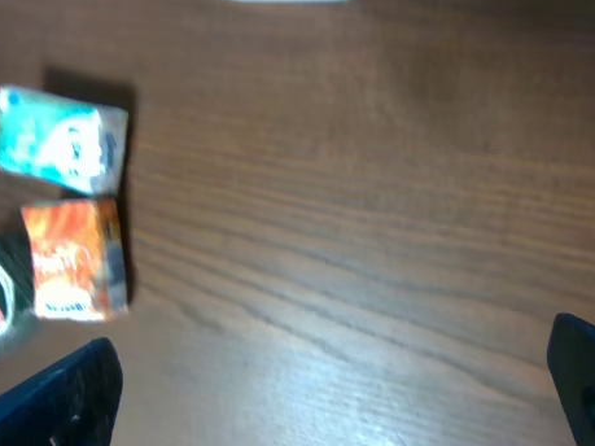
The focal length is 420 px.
How big is the sideways gap from the hand to the green packet located at [58, 135], and which way? [mm] No need to be exact. left by 151mm
What distance separates the green packet located at [58, 135] from the camera? [mm] No need to be exact. 238mm
Relative to the claw's center line in the wrist camera, how far up or down is the green packet located at [58, 135]? [mm] No need to be exact. up by 11mm
